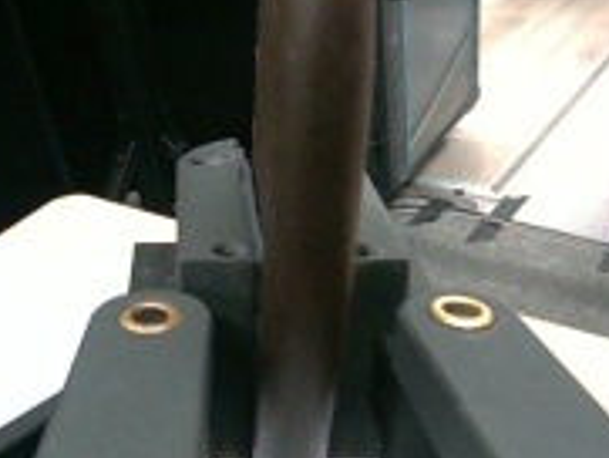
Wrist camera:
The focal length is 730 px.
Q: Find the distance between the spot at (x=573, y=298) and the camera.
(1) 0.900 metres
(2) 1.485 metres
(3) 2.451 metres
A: 2
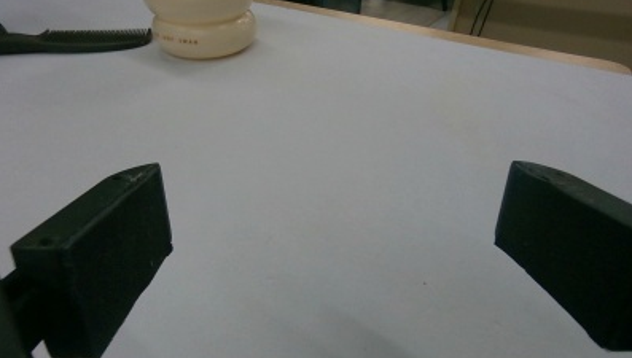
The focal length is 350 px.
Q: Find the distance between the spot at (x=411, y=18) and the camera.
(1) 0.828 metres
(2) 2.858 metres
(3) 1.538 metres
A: 2
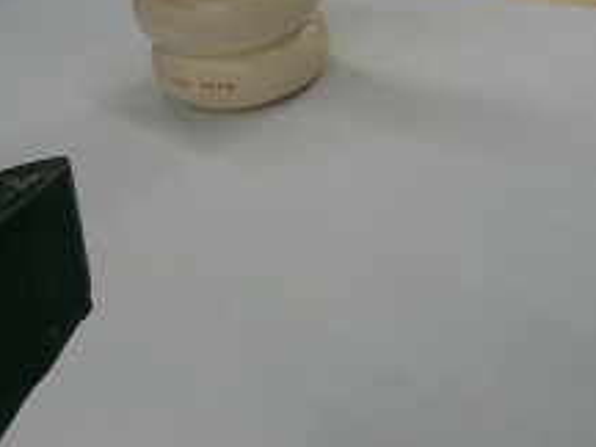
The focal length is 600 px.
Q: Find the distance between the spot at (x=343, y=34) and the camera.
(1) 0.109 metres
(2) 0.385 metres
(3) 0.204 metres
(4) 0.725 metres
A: 2
